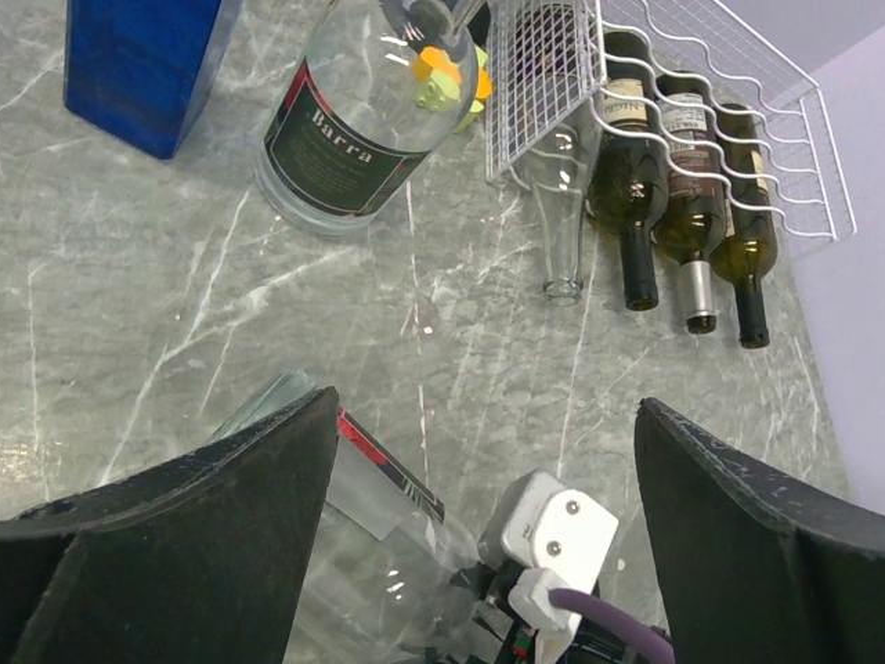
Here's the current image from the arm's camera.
Prompt: To tow the blue bottle at column 147, row 44 further from the centre of the photo, which side of it should the rope be tied to, right or left?
Response: Left

Prompt: Would the blue bottle at column 147, row 44 survive a crop that discards everything to the left of the gripper?
Response: No

